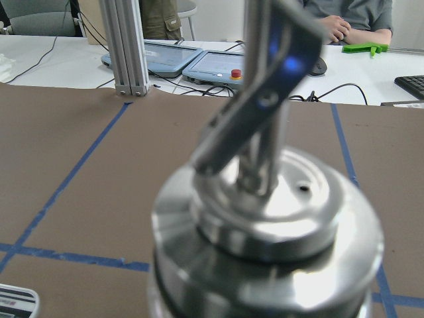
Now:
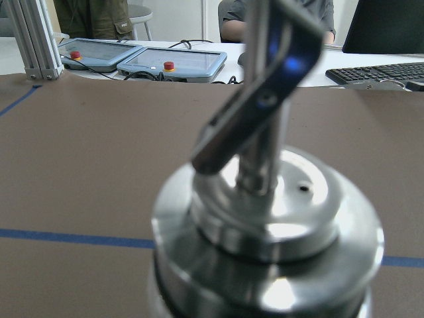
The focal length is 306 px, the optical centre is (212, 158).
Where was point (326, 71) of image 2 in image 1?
[396, 79]
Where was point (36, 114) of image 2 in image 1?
[136, 134]
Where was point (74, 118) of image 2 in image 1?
[174, 140]
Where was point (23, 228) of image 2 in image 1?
hidden
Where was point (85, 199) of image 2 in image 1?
hidden
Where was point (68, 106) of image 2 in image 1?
[164, 126]
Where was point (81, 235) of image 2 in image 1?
hidden
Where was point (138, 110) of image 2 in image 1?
hidden
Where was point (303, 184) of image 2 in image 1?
moved
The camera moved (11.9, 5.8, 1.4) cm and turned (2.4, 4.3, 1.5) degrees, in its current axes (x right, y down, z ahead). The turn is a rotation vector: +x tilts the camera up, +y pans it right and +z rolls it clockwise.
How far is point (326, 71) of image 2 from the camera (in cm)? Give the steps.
In image 1: (396, 79)
Lens distortion: small
With the camera's turn undone = (396, 79) rotated by (-2.4, -4.3, -1.5) degrees = (363, 91)
Parallax in x = 363 - 326 = 37 px
Pixels from centre = 363 - 212 = 151 px
Depth = (focal length · move right - pixels from centre · move ahead) / parallax = (306 · 11.9 - 151 · 1.4) / 37 = (3641.4 - 211.4) / 37 = 3430 / 37 = 92.7 cm
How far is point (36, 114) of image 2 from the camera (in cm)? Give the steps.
In image 1: (136, 134)
Lens distortion: small
With the camera's turn undone = (136, 134) rotated by (-2.4, -4.3, -1.5) degrees = (111, 149)
Parallax in x = 111 - 36 = 75 px
Pixels from centre = 111 - 212 = -101 px
Depth = (focal length · move right - pixels from centre · move ahead) / parallax = (306 · 11.9 - (-101) · 1.4) / 75 = (3641.4 - (-141.4)) / 75 = 3782.8 / 75 = 50.4 cm
